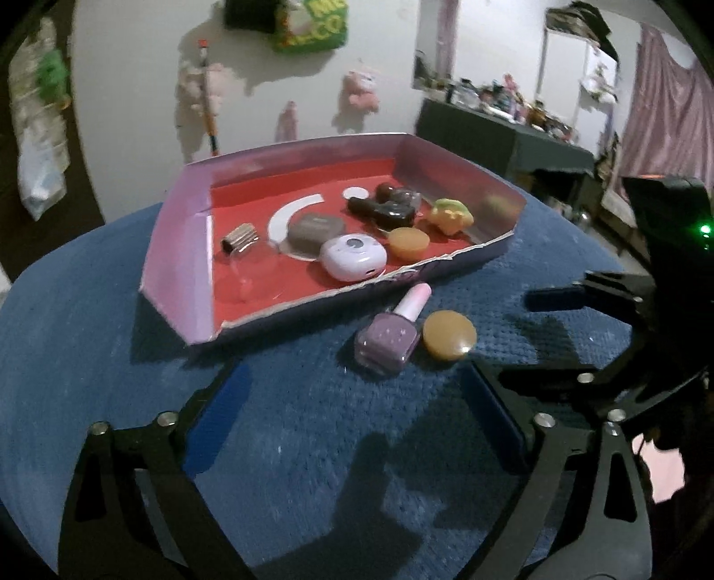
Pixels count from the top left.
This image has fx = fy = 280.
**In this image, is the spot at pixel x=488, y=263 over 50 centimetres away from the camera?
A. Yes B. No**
B

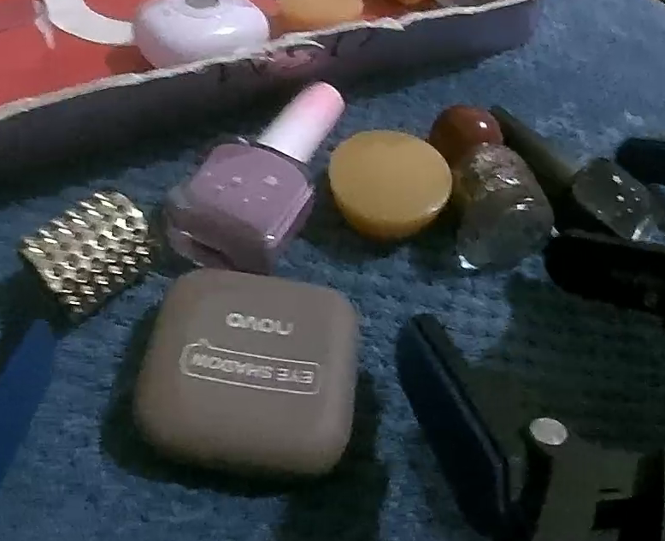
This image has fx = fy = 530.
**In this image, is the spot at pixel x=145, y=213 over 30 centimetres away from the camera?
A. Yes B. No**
B

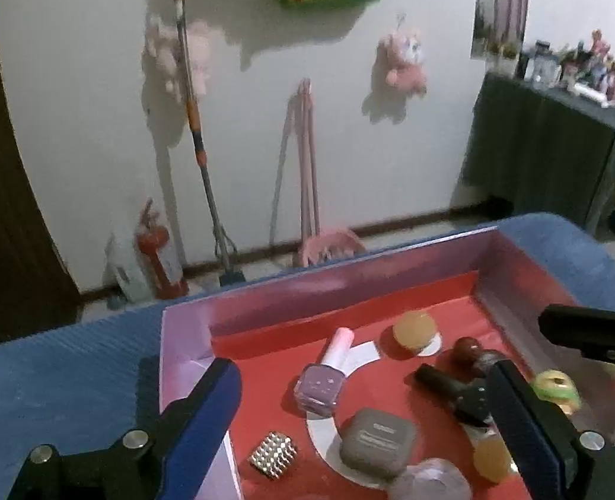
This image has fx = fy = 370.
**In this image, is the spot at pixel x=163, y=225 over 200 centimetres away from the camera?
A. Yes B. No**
B

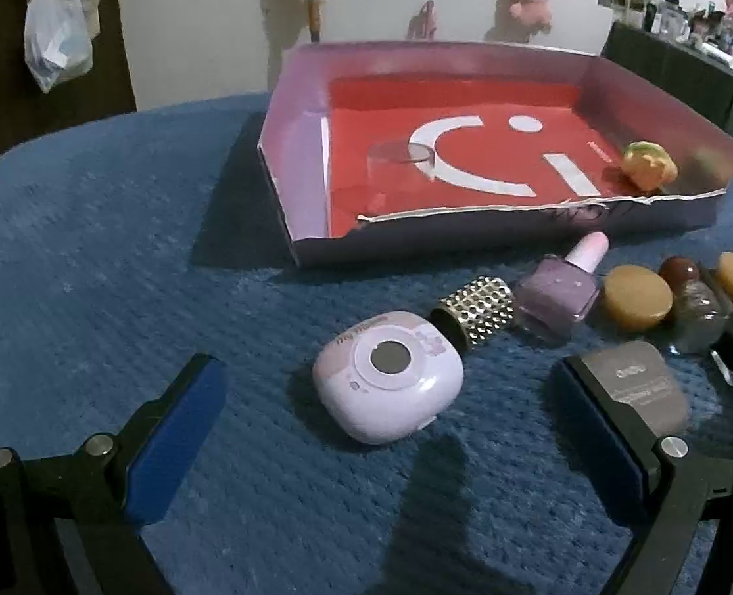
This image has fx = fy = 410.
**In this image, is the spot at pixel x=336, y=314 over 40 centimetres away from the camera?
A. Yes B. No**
B

